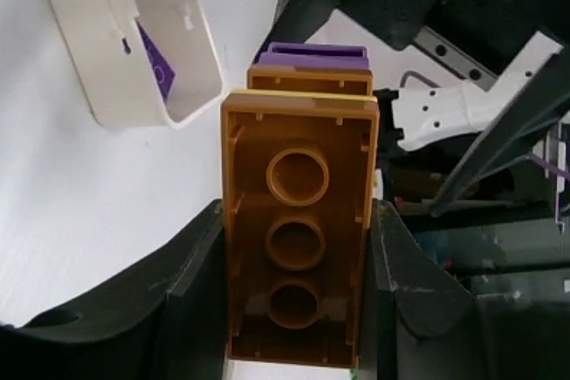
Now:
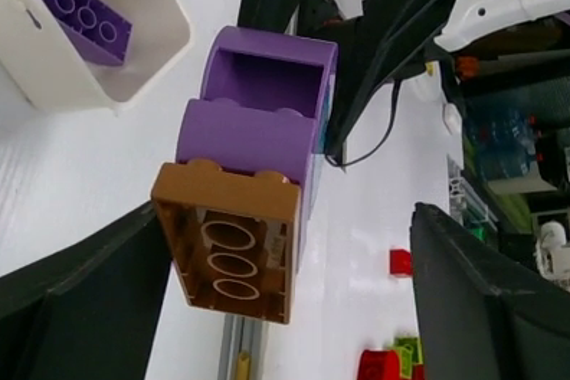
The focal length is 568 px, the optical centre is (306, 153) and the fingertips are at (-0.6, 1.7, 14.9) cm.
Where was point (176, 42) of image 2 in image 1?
[212, 92]
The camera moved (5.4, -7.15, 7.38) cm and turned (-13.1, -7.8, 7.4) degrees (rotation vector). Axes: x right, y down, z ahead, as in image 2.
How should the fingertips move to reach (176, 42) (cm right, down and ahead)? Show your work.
In image 1: (212, 92)
Lens distortion: small
Corrected for the turn = (212, 92) rotated by (13.1, 7.8, -7.4) degrees = (272, -35)
Shift in x = 272 - 176 = 96 px
Pixels from centre = 272 - 306 = -34 px
Depth = (focal length * move right - pixels from centre * move ahead) / shift = (568 * 5.4 - (-34) * 7.38) / 96 = (3067.2 - (-250.92)) / 96 = 3318.12 / 96 = 34.6 cm
Right of the camera = (x - centre x) * depth / focal length = (176 - 306) * 34.6 / 568 = -7.9 cm
Down from the camera = (y - centre y) * depth / focal length = (42 - 153) * 34.6 / 568 = -6.8 cm
From the fingertips = (right, down, depth) - fingertips = (-7.9, -6.8, 34.6) - (-0.6, 1.7, 14.9) = (-7.3, -8.5, 19.7) cm
Between the fingers? no
